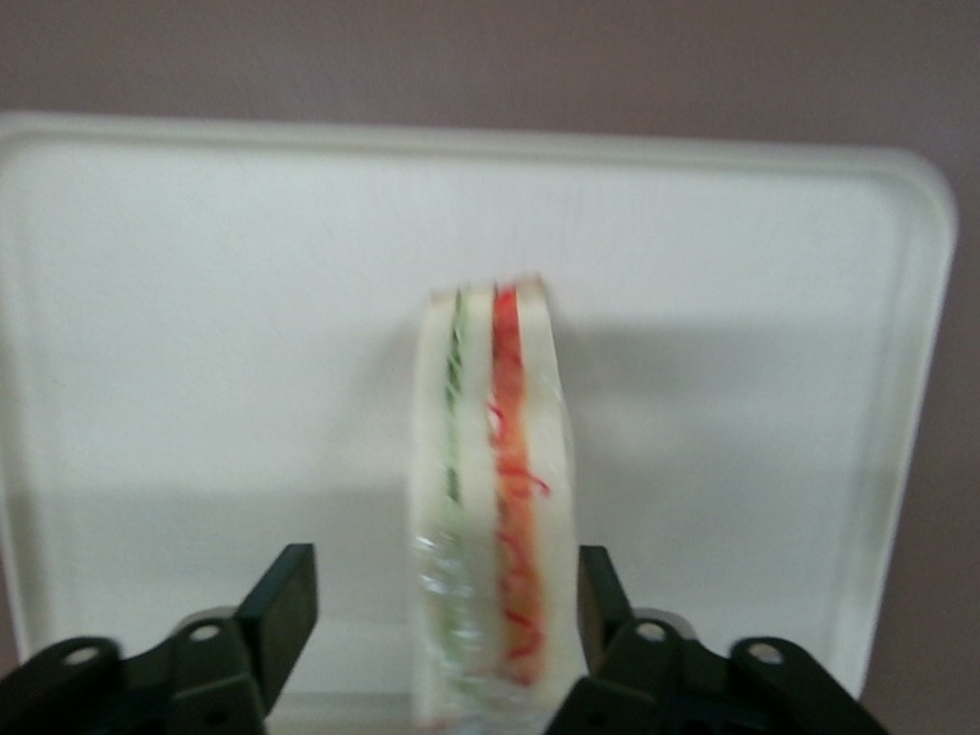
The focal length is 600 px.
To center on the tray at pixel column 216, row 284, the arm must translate left.
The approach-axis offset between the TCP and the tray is 8.4cm.
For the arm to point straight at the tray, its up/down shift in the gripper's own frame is 7.6cm up.
